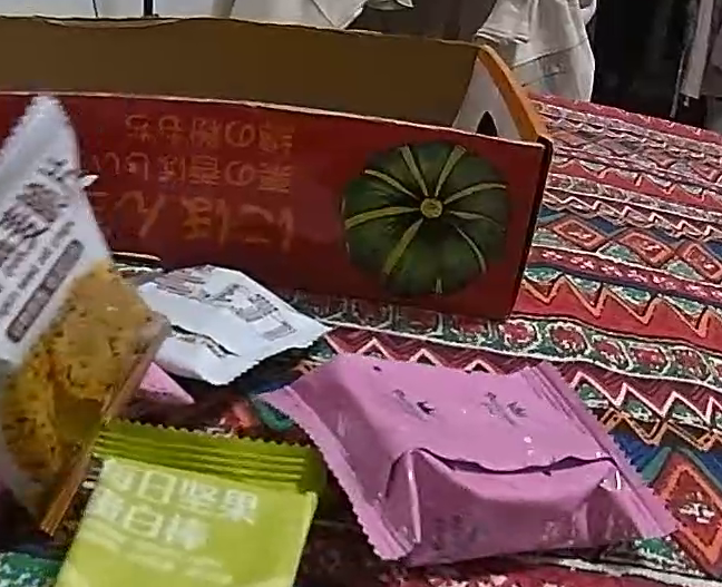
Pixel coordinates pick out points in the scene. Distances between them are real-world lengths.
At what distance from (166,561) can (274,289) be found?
0.177 m

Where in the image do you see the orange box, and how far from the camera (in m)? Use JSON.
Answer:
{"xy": [139, 185], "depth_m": 0.291}

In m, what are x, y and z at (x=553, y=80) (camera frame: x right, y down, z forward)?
(0.297, -0.326, 1.208)

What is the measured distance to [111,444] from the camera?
0.175 m

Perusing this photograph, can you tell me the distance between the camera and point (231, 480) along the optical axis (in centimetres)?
16.4

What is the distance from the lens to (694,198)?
1.697ft

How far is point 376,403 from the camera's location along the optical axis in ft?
0.644

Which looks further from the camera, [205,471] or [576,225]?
[576,225]

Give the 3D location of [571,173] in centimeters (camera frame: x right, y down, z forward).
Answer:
(13.4, -7.9, 51.3)

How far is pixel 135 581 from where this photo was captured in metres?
0.131

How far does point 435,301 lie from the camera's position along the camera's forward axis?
12.07 inches

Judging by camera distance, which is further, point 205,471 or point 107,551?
point 205,471

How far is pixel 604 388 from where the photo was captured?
275mm

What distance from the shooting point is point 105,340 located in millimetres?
185

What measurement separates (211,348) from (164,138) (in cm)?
8.7

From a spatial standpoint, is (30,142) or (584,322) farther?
(584,322)

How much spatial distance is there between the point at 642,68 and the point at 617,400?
10.699ft

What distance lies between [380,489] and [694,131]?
634mm
